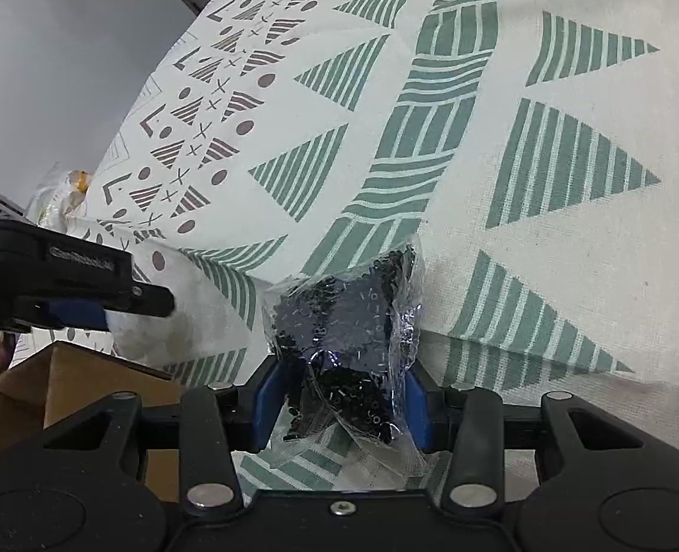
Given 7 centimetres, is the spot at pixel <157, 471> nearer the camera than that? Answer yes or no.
no

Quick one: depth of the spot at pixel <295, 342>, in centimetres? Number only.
13.5

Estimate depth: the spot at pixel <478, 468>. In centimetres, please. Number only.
6.5

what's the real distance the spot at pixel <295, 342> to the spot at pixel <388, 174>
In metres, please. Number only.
0.129

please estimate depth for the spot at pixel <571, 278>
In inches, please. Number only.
6.1

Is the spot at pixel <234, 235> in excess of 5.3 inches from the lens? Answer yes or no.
yes

